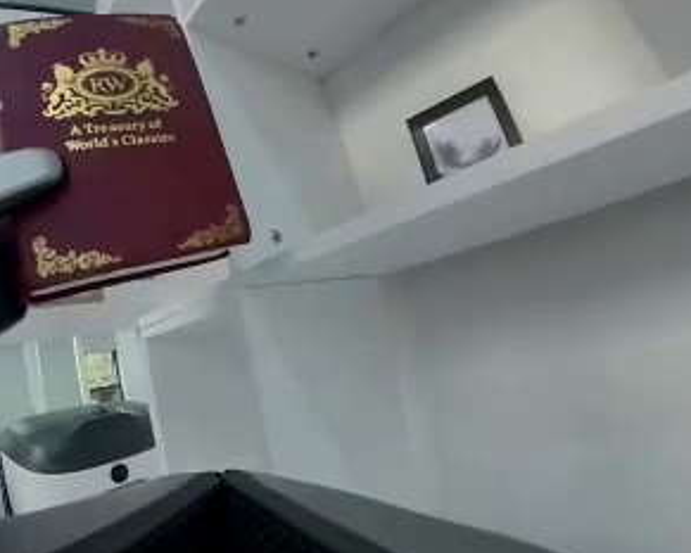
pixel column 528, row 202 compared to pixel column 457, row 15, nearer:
Pixel column 528, row 202
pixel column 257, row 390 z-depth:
297 millimeters
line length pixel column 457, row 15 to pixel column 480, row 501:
623 millimeters
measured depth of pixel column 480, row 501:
467 millimeters
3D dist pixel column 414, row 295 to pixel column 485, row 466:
253 millimeters
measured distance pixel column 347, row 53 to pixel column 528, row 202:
386 millimeters
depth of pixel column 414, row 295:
532 millimeters
